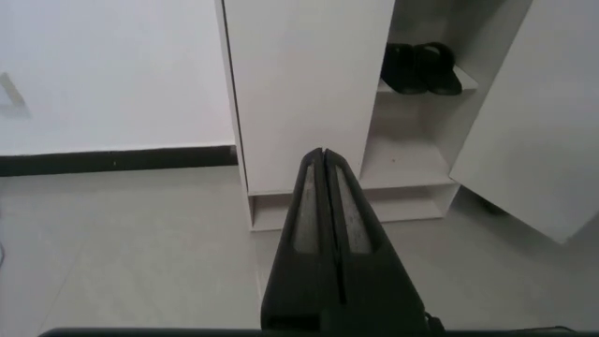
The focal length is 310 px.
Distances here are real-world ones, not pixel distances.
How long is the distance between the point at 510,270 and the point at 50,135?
3.873ft

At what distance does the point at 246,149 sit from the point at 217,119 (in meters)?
0.31

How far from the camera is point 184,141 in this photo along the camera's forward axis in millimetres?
845

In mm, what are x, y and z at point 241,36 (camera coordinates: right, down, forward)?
(-77, -185, 419)

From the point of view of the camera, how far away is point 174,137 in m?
0.83

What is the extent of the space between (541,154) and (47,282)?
1.00 meters

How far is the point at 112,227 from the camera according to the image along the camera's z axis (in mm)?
747

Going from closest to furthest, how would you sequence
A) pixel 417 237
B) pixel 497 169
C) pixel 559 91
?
1. pixel 559 91
2. pixel 497 169
3. pixel 417 237

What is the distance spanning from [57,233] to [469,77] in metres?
1.00

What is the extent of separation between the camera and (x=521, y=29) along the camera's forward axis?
475 millimetres

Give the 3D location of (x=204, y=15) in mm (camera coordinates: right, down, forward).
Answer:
(-198, -330, 643)

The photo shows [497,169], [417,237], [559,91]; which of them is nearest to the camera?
[559,91]

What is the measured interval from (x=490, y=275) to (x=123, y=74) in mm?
960

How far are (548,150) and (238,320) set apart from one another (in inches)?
25.09

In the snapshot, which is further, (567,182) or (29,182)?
(29,182)

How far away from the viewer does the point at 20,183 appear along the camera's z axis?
845 mm

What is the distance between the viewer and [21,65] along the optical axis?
0.67 metres

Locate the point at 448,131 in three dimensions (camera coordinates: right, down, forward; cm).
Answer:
(35.0, -9.5, 71.2)

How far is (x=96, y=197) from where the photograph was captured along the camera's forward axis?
811 millimetres

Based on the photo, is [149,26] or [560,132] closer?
[560,132]

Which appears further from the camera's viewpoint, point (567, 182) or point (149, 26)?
point (149, 26)

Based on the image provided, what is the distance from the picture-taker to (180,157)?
873 millimetres

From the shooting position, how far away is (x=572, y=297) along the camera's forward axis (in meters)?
0.67
